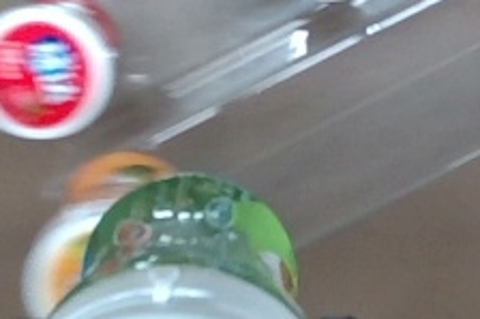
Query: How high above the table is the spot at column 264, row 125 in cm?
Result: 0.0 cm
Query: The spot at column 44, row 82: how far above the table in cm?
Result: 16.9 cm
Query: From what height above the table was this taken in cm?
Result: 50.4 cm
